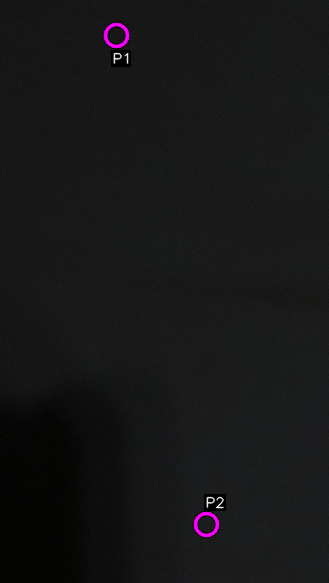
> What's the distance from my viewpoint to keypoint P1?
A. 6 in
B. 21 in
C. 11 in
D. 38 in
C
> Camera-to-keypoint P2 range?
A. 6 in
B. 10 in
B
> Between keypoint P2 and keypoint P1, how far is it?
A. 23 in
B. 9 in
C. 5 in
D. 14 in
C
